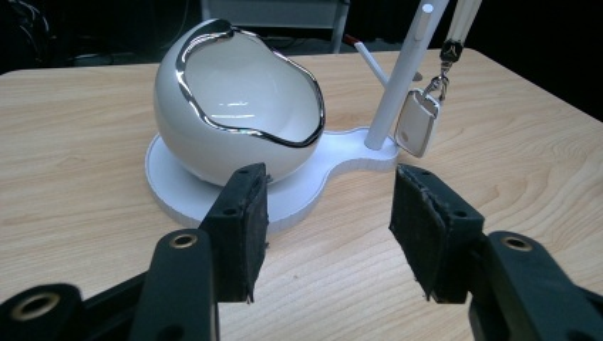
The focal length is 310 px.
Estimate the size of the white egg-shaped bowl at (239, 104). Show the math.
Real size: about 12.2 cm
Opposite edges: (162, 61), (305, 160)
Apparent size = sqrt((305 - 162)^2 + (160 - 61)^2) = 174 px
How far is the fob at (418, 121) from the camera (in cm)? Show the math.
Real size: about 5.8 cm
Opposite edges: (407, 149), (429, 94)
Apparent size = sqrt((429 - 407)^2 + (149 - 94)^2) = 59 px
Depth = focal length * real size / apparent size = 310 * 5.8 / 59 = 30.5 cm
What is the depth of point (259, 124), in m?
0.30
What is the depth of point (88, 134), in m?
0.30
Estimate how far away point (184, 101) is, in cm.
19.4
